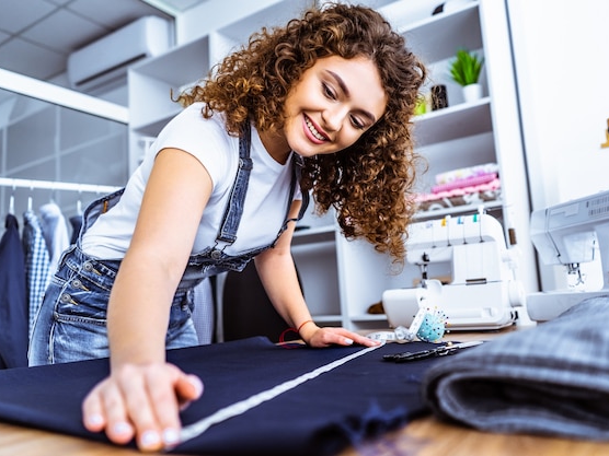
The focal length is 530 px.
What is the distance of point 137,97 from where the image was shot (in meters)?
3.56

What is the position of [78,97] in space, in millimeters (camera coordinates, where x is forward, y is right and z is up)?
(2788, -1184, 682)

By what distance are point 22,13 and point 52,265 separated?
207 centimetres

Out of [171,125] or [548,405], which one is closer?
[548,405]

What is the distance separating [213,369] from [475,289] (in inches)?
40.0

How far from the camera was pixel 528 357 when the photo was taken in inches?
17.7

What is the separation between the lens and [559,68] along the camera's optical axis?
2395mm

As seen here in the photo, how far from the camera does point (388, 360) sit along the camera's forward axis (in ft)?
2.92

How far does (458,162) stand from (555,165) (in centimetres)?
48

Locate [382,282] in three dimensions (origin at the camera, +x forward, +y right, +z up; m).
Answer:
(2.78, 0.41, -0.29)

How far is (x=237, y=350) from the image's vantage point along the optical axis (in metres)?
1.15

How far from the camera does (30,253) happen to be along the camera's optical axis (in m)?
2.26

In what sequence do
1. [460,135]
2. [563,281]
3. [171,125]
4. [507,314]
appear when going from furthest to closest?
[460,135], [563,281], [507,314], [171,125]

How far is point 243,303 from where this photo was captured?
8.00ft

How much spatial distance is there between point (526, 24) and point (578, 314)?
2127mm

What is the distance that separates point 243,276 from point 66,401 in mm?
1838

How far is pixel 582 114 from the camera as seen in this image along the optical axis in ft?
7.62

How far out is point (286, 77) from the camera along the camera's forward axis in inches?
44.5

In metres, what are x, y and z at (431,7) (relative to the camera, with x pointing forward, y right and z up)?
(2.70, 0.65, 1.14)

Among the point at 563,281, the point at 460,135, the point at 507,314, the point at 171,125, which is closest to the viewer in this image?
the point at 171,125

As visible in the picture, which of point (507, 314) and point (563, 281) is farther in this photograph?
point (563, 281)

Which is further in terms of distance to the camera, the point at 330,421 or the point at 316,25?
the point at 316,25

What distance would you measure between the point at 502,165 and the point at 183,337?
1428 mm
